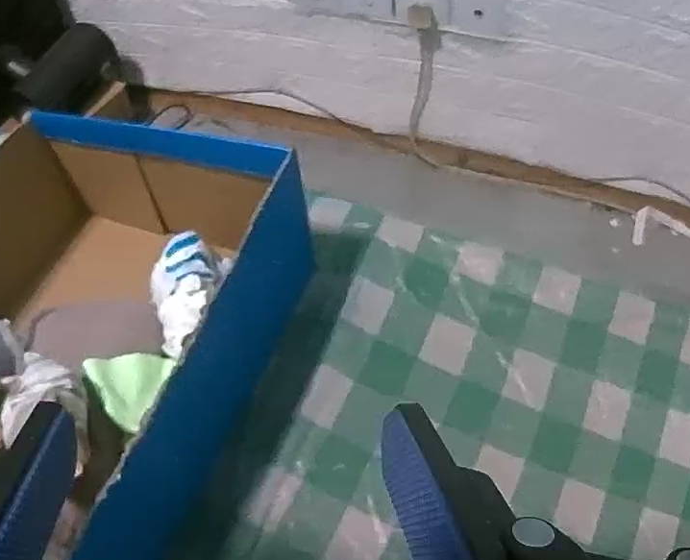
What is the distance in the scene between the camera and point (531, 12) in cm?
74.7

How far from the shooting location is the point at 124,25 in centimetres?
100.4

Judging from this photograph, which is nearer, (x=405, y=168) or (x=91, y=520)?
(x=91, y=520)

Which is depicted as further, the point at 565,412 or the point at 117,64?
the point at 117,64

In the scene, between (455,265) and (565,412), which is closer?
(565,412)

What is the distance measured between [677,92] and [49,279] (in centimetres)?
84.2

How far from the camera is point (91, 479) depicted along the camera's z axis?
0.284m

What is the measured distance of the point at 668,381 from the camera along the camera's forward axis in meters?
0.361

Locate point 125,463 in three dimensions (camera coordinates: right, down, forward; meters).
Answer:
(-0.087, 0.076, 0.222)

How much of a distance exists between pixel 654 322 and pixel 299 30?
0.742 metres

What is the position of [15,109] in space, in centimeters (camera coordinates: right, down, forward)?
(-57.3, -30.6, 90.3)

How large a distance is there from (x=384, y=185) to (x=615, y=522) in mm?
741

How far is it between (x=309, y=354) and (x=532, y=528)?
0.292m

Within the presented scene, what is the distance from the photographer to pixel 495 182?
3.204 ft

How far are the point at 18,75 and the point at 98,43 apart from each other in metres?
0.160

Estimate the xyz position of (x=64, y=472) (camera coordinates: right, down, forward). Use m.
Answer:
(-0.051, 0.037, 0.098)

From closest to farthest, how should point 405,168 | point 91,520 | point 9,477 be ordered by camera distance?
point 9,477 < point 91,520 < point 405,168

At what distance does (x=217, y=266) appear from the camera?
0.386 m

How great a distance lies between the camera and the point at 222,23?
37.15 inches

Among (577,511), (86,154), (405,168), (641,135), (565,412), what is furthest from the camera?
(405,168)

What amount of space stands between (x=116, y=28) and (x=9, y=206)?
0.791 m

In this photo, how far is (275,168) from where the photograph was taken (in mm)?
344

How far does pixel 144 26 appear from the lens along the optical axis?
995 mm
